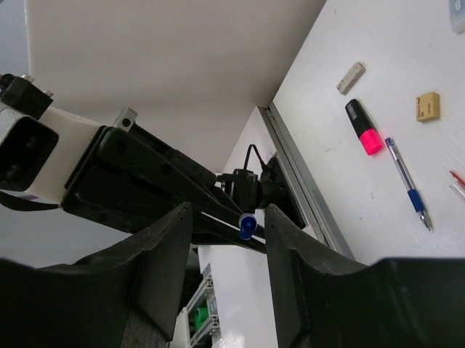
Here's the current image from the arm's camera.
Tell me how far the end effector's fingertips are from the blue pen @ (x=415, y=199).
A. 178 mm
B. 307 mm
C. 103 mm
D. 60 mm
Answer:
B. 307 mm
